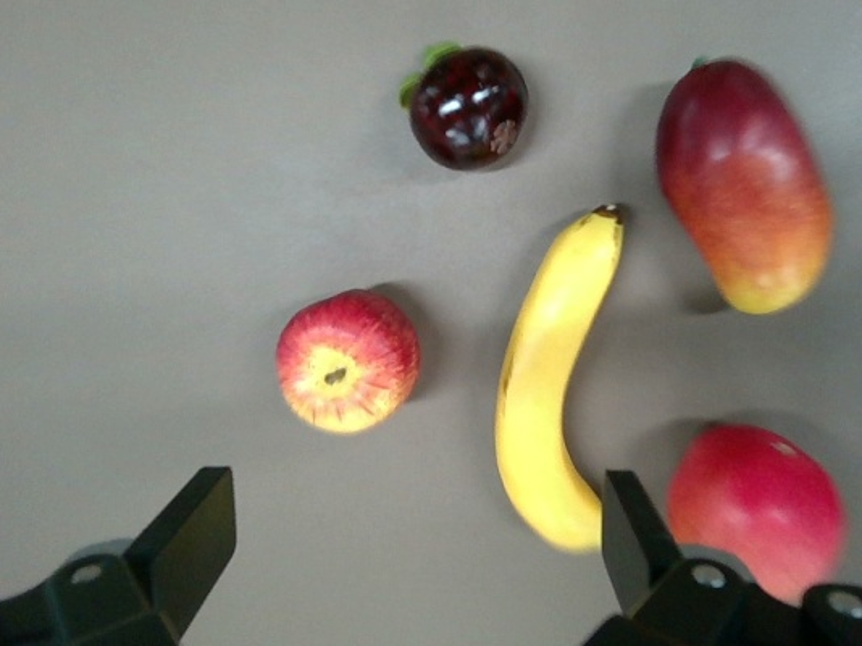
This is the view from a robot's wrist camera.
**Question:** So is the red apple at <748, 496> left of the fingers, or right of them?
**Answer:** Right

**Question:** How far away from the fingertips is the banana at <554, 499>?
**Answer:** ~18.1 cm

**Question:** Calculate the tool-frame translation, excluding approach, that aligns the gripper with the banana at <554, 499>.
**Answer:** 6.1 cm to the right, 7.3 cm down

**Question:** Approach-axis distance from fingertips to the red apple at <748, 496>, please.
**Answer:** ~11.4 cm

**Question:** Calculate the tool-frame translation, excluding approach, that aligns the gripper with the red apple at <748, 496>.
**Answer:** 14.2 cm to the right, 5.3 cm down

